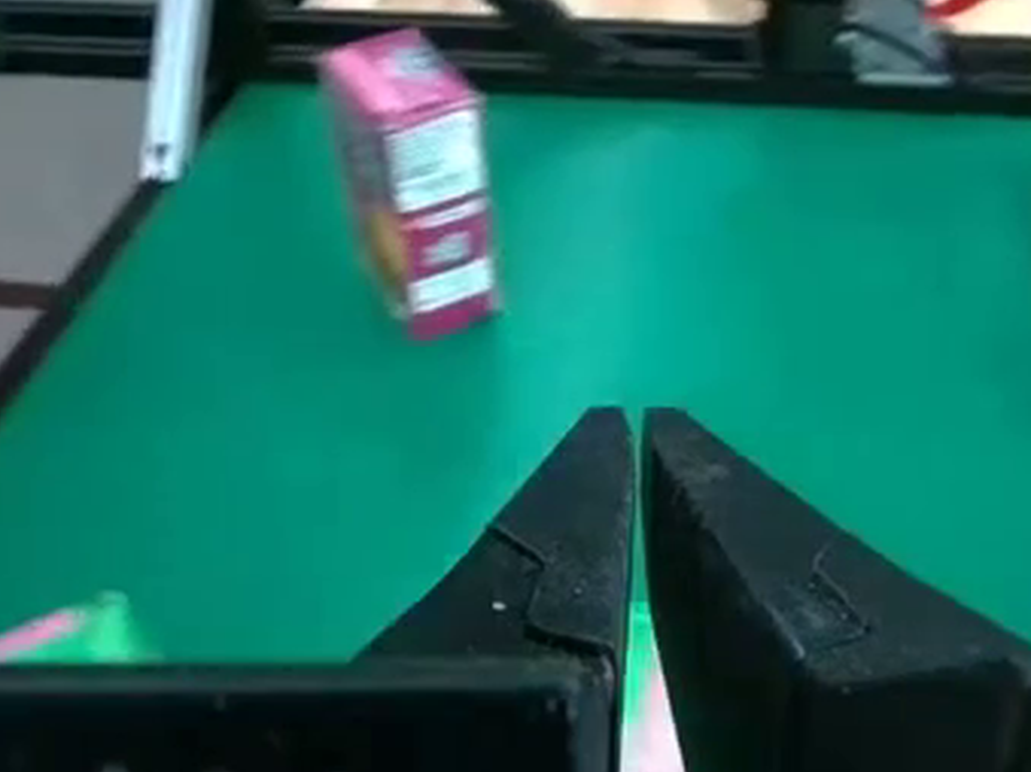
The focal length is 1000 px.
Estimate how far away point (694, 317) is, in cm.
46.9
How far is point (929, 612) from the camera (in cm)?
6.4
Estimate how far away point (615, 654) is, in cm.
6.2
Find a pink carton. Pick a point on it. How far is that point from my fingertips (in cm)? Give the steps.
Where the fingertips would meet: pixel (657, 464), depth ≈ 10.9 cm
Pink carton: pixel (406, 101), depth ≈ 39.2 cm
Ahead = object depth - fingertip depth = 39.2 - 10.9 = 28.3 cm
Right of the fingertips ≈ -7.1 cm
Down from the fingertips ≈ -9.5 cm
Distance = √(ahead² + right² + down²) = √(28.3² + (-7.1)² + (-9.5)²) = 30.7 cm
